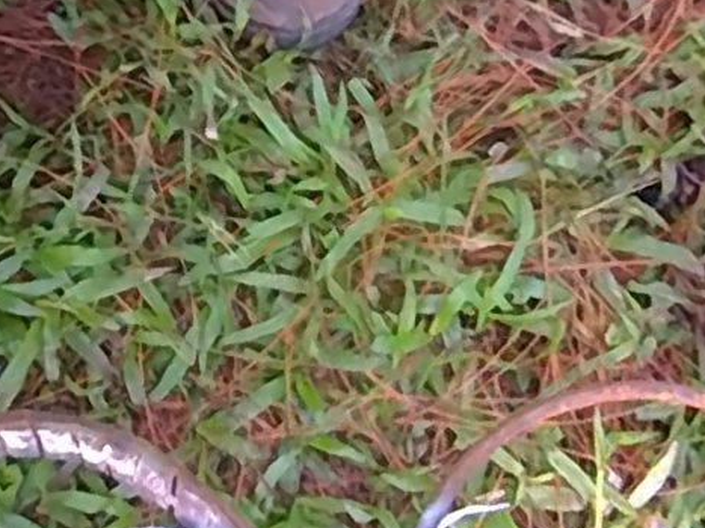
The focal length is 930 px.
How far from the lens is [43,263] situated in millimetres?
481

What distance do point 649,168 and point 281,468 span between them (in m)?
0.271

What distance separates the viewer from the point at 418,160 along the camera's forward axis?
1.812 ft

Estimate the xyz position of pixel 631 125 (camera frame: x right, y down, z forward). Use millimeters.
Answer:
(162, -81, 565)

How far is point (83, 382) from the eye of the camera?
0.479 metres

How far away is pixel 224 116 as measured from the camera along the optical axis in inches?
20.47

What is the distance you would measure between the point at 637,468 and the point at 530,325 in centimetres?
9.2

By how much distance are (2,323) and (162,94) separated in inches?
6.28

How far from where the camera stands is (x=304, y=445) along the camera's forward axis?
1.619 feet

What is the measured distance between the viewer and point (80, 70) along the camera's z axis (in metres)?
0.533

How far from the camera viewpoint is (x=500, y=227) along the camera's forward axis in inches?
21.17

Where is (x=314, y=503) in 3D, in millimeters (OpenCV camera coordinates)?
(-21, 126, 489)

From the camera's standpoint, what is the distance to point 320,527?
47.9cm

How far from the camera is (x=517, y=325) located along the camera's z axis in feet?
1.673

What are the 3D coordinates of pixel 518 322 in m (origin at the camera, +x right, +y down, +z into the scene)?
(0.087, 0.031, 0.509)
